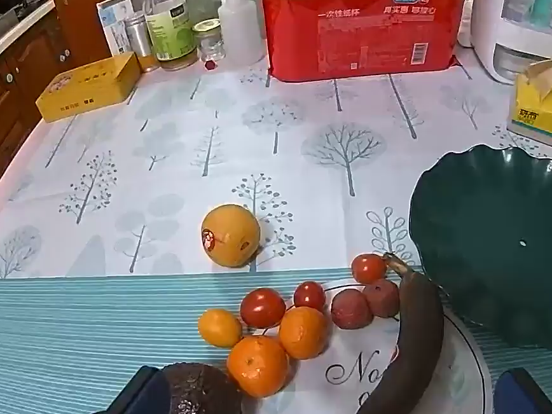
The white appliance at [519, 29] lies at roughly 42.1 cm from the camera.
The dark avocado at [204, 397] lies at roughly 23.0 cm from the camera.
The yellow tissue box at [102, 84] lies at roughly 49.4 cm from the camera.
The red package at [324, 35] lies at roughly 44.6 cm from the camera.
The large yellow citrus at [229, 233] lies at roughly 31.5 cm from the camera.
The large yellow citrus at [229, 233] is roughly 5.0 cm across.
